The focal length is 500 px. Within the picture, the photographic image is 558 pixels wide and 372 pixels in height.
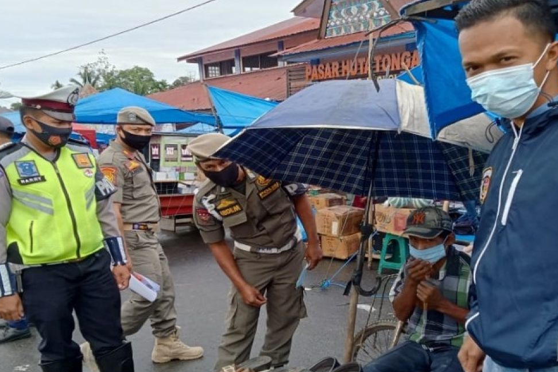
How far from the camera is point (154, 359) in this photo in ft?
13.7

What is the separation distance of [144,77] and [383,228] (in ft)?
123

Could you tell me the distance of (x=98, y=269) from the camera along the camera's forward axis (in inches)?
120

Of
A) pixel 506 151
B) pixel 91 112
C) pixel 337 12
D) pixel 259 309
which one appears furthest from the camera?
pixel 337 12

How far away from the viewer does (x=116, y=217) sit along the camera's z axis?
385 centimetres

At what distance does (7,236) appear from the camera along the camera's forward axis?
287 cm

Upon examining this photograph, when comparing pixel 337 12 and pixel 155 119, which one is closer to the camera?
pixel 155 119

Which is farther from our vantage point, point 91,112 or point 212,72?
point 212,72

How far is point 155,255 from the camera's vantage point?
4211 mm

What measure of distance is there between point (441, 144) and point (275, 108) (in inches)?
41.8

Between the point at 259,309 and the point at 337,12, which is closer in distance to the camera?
the point at 259,309

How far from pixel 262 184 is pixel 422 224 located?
3.47ft

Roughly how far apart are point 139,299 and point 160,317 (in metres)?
0.34

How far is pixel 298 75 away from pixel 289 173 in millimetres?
11981

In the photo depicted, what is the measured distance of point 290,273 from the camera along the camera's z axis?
3.28m

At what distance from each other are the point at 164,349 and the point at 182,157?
24.4 feet

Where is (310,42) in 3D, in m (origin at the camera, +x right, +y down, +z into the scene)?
(0.79, -3.58, 12.49)

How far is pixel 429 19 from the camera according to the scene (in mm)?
1783

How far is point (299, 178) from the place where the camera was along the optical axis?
3.20 metres

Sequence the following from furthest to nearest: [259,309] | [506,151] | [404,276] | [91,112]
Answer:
[91,112] > [259,309] > [404,276] > [506,151]

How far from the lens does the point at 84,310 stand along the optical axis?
120 inches

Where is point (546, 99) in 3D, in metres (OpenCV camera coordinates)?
(0.79, -0.26, 1.43)

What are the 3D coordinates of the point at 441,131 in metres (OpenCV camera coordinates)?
(0.71, -0.24, 2.14)
